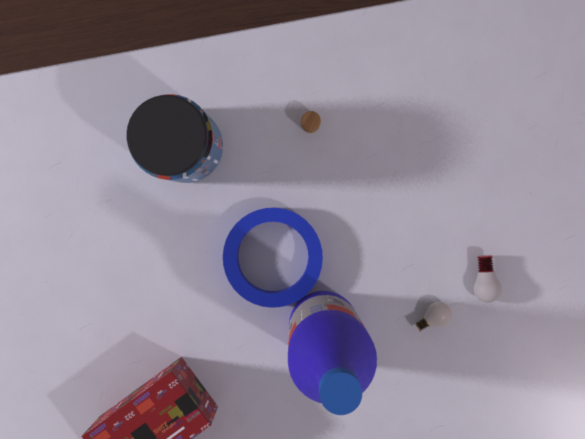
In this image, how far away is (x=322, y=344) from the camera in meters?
0.615

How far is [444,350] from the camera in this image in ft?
2.749

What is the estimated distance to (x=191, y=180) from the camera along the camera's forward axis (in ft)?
2.586

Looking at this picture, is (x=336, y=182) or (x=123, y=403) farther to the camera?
(x=336, y=182)

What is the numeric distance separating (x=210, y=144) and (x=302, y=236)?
155 millimetres

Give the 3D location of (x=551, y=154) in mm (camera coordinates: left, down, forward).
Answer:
(-282, -70, 833)

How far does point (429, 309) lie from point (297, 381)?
0.231 m

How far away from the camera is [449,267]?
83.6cm

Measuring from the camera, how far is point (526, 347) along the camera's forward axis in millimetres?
838

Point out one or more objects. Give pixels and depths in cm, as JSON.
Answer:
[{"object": "bulb", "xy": [435, 316], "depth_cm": 81.2}, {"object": "jar", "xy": [174, 139], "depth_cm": 69.9}]

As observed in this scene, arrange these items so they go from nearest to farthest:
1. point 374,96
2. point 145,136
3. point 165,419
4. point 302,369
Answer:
point 302,369 < point 145,136 < point 165,419 < point 374,96

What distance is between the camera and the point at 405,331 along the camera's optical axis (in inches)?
32.97

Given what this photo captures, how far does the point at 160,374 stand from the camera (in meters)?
0.809

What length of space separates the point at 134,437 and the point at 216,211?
0.814ft

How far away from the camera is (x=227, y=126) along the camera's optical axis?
833 millimetres

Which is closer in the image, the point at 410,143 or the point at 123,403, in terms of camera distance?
the point at 123,403

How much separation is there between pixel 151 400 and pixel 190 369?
77 mm

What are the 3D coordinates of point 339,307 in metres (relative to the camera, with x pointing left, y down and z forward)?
(-0.044, 0.082, 0.710)
